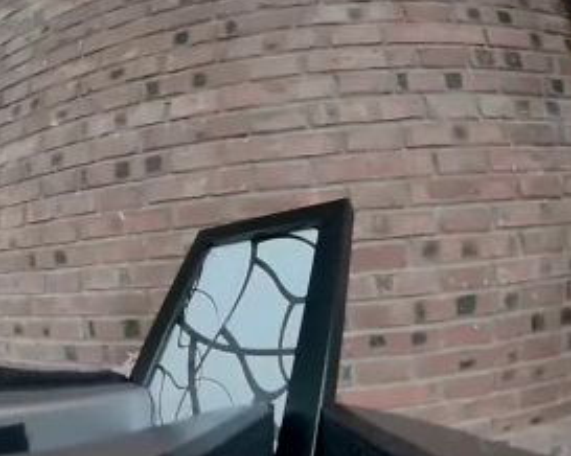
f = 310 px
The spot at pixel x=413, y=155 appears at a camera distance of 585 millimetres.
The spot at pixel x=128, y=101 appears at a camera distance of 659 millimetres.
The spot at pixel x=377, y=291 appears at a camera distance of 580 millimetres.
